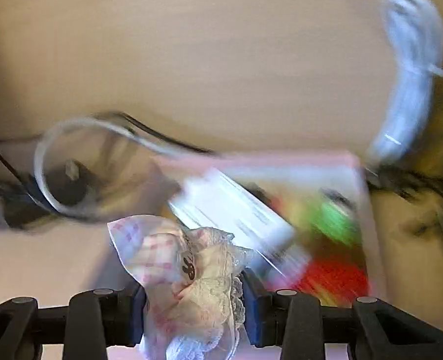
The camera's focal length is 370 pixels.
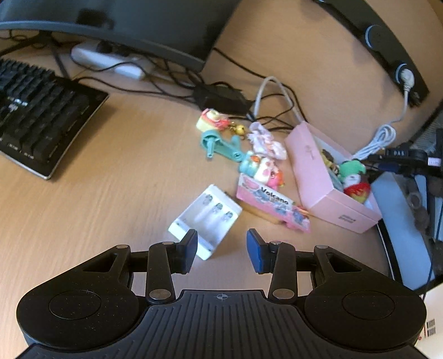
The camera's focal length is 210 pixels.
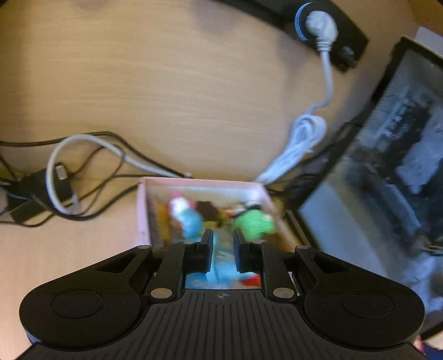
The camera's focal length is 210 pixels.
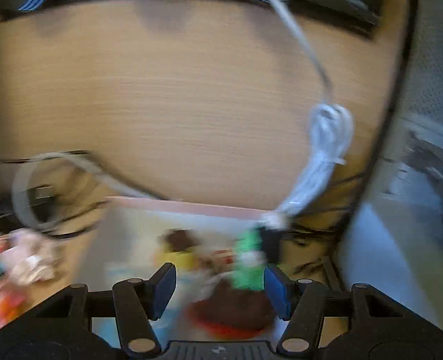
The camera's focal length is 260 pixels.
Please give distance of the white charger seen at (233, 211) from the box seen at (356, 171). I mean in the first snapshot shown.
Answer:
10.9 cm
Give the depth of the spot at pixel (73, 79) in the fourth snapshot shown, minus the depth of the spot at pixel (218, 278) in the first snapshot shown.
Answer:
14.3 cm
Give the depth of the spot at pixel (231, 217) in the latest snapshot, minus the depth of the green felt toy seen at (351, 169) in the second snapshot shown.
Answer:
-7.7 cm
